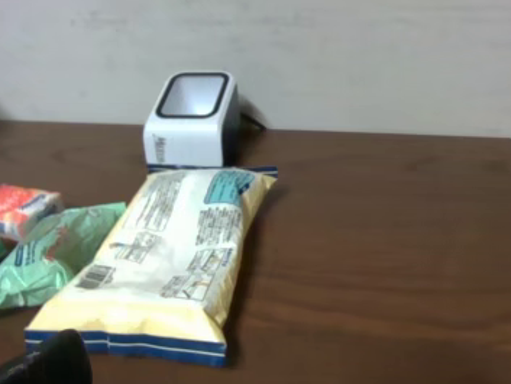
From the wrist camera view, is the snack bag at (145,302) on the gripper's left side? yep
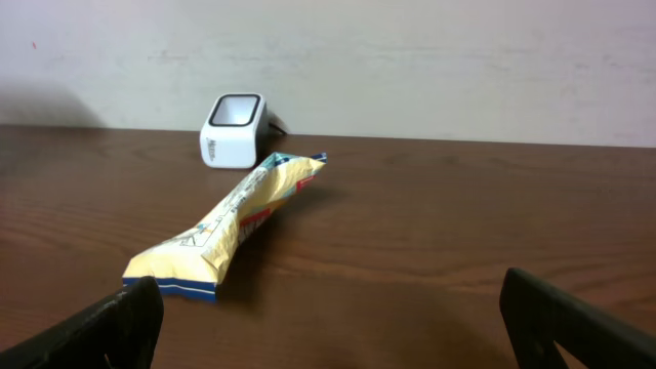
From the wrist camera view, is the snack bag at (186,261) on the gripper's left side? yep
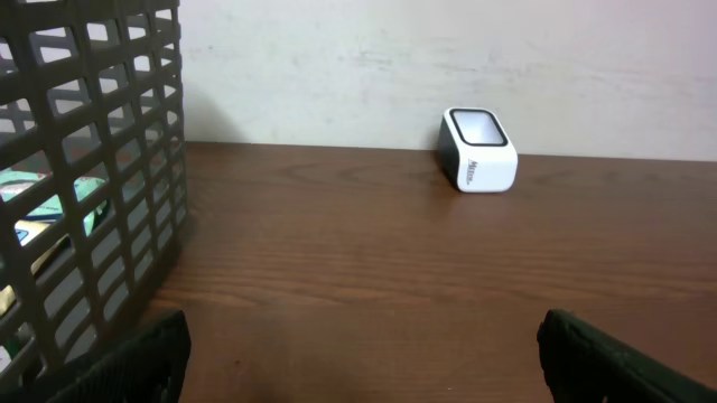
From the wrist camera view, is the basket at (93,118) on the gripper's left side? yep
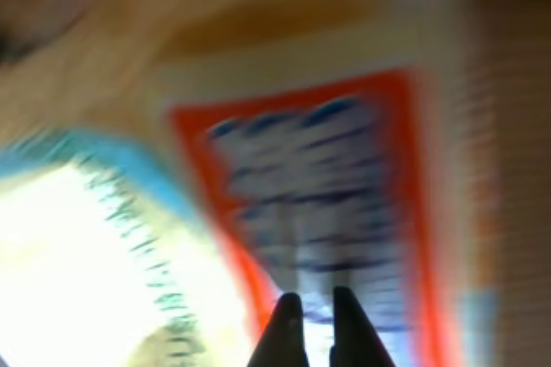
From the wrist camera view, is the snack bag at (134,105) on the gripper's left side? yep
